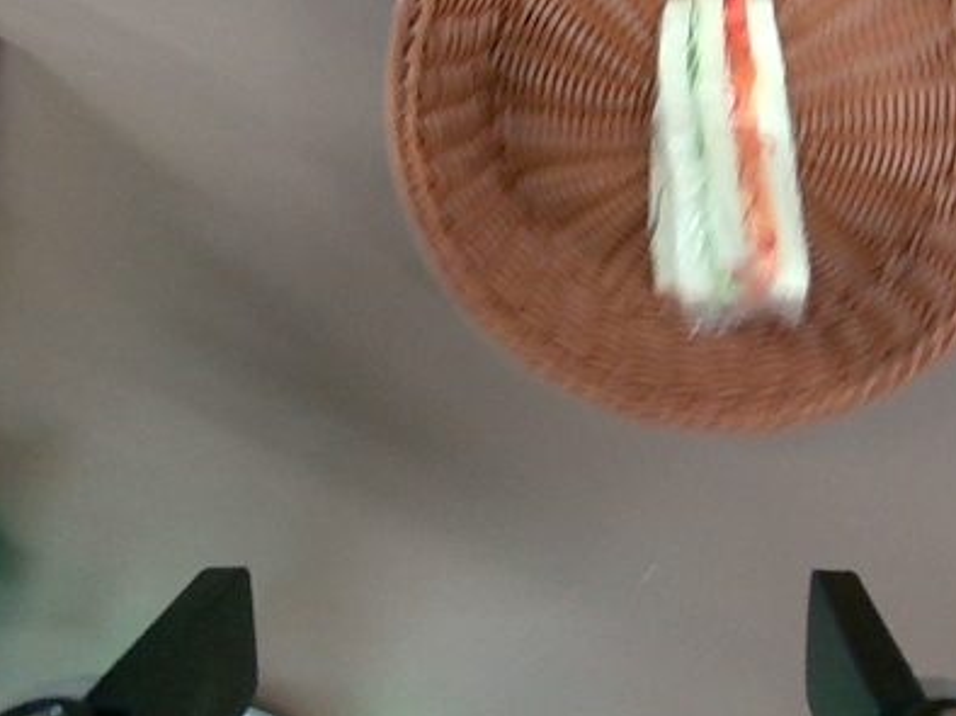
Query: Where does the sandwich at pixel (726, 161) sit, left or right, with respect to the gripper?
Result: right
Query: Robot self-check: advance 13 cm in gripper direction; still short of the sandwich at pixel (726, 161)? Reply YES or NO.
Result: YES
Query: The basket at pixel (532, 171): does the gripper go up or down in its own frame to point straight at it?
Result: up
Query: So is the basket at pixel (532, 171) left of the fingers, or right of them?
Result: left
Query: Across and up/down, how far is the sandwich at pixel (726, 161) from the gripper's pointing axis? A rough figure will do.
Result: 0.06 m to the right, 0.06 m up
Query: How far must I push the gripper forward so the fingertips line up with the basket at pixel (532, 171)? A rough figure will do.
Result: 0.31 m
